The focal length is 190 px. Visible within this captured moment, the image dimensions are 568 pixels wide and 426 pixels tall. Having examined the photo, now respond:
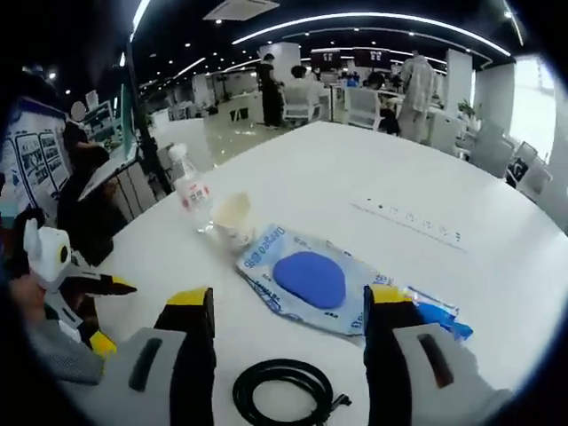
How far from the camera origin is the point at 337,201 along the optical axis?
0.392m

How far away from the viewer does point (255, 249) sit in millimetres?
282

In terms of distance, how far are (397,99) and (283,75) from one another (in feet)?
7.474

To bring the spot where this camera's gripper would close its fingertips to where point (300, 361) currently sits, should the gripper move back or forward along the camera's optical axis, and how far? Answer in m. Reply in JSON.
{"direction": "forward", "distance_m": 0.035}

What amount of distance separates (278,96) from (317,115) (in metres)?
0.838

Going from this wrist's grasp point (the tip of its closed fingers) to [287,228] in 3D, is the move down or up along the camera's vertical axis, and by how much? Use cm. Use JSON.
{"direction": "up", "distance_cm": 2.5}

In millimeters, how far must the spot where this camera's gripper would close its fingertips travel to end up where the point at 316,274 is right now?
130

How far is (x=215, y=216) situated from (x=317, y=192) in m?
0.245

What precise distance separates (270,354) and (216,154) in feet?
9.467

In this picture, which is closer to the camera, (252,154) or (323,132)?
(252,154)

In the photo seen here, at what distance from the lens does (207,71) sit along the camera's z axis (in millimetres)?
3975

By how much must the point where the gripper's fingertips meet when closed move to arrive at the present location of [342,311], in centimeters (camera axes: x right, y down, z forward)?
(5.8, 7.3, 8.0)

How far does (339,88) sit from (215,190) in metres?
3.311

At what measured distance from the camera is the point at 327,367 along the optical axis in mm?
158

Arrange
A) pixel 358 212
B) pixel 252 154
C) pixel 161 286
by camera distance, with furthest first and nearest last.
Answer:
pixel 252 154 > pixel 358 212 > pixel 161 286

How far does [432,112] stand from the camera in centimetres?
172.1

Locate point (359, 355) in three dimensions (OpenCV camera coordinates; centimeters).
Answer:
(8.7, 17.5, 16.3)

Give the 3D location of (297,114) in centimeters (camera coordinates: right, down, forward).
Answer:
(15.7, -146.0, 260.7)

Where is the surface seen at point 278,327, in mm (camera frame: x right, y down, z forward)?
(-12, 150, 207)

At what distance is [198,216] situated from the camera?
325 mm

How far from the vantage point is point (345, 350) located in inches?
6.79

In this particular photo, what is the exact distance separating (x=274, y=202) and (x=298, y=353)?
30.2cm

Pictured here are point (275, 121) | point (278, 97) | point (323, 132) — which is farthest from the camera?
point (275, 121)

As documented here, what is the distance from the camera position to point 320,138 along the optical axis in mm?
721

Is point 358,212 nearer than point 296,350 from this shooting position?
No

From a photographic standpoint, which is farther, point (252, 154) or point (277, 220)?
point (252, 154)

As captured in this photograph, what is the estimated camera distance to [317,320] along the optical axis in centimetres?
20.0
